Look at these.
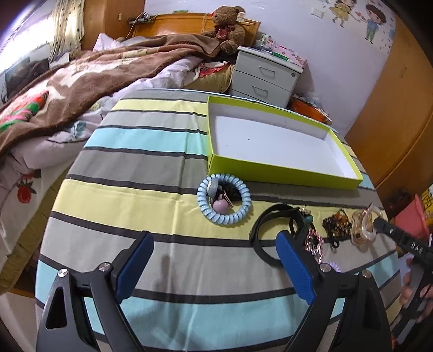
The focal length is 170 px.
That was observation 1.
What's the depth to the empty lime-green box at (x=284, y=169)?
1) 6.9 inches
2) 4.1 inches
1)
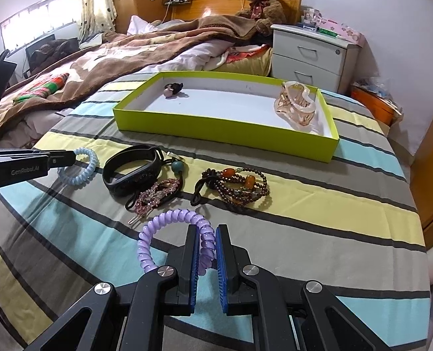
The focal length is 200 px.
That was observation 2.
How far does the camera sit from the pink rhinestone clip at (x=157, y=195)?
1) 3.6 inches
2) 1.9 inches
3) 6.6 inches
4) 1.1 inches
3)
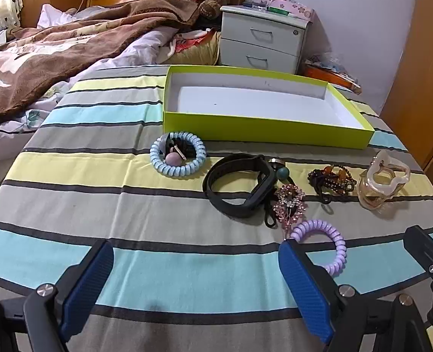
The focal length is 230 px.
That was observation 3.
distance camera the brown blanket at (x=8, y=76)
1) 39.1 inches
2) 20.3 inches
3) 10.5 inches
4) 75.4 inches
2)
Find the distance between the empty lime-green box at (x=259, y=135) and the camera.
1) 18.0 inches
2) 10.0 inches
2)
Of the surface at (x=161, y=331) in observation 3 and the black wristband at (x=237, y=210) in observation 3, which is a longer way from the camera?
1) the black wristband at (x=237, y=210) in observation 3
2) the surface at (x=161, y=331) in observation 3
1)
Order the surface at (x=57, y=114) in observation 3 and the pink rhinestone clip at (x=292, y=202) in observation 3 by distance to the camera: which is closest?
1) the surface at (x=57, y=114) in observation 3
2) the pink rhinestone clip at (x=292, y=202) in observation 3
2)
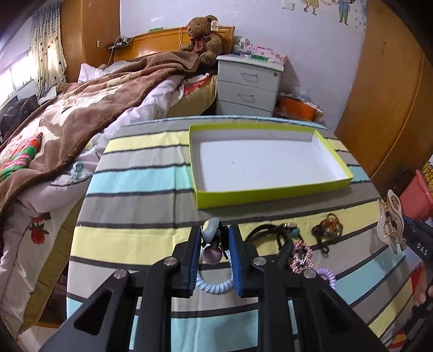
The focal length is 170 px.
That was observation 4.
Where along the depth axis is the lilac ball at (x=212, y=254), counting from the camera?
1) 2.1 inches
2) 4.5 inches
2)
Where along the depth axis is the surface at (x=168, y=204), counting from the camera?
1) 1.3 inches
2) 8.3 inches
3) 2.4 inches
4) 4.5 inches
2)
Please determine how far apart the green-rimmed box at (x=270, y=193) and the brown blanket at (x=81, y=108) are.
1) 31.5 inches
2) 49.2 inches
1)
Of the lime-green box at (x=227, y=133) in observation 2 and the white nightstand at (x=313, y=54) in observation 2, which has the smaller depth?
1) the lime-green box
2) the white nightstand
1)
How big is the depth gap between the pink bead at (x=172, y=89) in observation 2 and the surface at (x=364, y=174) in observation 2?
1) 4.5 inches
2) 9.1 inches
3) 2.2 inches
1)
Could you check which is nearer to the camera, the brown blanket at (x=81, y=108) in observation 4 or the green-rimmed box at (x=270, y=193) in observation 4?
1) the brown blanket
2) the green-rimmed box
2)
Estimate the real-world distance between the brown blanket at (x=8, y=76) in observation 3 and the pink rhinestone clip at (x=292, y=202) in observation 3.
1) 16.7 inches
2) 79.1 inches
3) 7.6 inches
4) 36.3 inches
4)
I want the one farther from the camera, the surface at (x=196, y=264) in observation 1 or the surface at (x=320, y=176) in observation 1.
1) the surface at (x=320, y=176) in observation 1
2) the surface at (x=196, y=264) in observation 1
1)
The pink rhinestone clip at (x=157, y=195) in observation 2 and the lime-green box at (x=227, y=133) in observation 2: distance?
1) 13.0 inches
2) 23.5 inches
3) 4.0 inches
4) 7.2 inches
3)
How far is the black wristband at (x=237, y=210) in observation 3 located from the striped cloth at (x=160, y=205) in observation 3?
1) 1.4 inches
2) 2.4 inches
2)
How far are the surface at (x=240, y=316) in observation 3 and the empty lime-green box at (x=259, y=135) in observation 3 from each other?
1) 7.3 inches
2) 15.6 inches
1)
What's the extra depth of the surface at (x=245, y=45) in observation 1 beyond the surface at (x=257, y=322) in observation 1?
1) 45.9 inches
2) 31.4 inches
2)
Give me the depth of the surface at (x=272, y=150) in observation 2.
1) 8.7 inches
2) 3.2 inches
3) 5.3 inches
1)
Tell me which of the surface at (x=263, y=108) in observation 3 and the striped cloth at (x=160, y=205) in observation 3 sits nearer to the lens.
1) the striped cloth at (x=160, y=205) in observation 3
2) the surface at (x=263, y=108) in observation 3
1)
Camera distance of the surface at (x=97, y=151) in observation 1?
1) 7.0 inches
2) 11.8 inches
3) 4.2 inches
1)
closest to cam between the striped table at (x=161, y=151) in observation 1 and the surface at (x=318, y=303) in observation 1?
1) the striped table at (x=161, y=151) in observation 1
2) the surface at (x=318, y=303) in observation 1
2)
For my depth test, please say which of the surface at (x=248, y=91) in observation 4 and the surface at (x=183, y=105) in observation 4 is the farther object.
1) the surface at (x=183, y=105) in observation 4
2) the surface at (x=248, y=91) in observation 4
2)
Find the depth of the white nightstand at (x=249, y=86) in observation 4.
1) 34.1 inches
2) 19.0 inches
1)
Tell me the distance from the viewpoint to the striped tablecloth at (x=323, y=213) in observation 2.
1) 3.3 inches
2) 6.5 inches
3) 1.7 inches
2)
